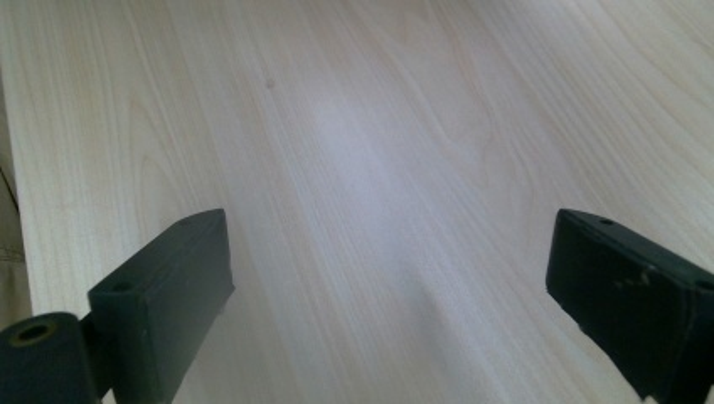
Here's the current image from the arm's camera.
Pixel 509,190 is 0.0 centimeters above the work surface.
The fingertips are 7.4 centimeters off the work surface.
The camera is 18.2 centimeters above the work surface.
